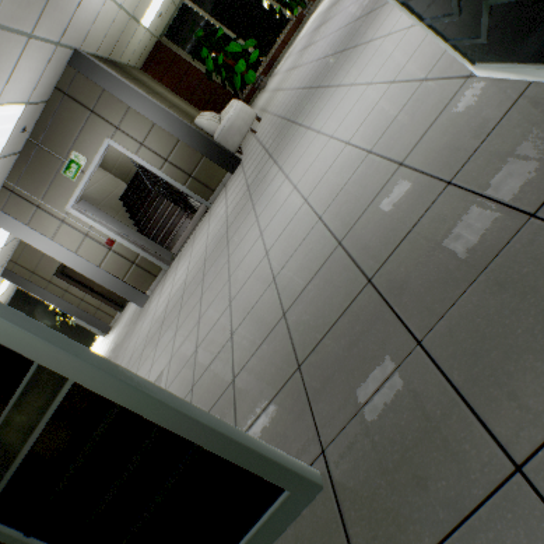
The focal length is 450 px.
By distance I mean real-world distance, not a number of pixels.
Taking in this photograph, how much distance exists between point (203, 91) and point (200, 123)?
16.9 ft

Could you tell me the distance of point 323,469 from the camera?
5.08 ft

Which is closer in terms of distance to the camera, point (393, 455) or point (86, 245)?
point (393, 455)

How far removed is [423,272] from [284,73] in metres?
9.35

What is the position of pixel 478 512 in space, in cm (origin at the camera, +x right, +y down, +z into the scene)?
(44, 51, 104)

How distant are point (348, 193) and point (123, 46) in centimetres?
899

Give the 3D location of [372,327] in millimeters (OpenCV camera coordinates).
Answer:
(369, 201, 1731)

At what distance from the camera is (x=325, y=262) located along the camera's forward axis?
95.3 inches

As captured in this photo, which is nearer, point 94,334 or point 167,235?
point 167,235

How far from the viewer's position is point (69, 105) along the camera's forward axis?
7150 mm

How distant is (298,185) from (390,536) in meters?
2.87

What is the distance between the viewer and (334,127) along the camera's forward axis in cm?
369

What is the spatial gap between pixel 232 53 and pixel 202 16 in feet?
4.74

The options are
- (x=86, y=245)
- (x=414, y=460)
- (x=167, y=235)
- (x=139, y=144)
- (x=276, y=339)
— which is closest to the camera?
(x=414, y=460)

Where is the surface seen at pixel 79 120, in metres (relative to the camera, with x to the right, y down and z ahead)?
(-3.32, -2.60, 7.26)

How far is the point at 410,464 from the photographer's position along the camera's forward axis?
126cm

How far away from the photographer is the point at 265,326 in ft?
8.75

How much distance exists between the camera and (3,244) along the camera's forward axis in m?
9.99

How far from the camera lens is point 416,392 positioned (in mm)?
1376

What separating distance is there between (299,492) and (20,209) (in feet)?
26.2

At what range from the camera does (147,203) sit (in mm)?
11070

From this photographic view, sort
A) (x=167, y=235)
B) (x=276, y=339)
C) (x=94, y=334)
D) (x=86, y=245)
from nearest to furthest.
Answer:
(x=276, y=339) < (x=86, y=245) < (x=167, y=235) < (x=94, y=334)
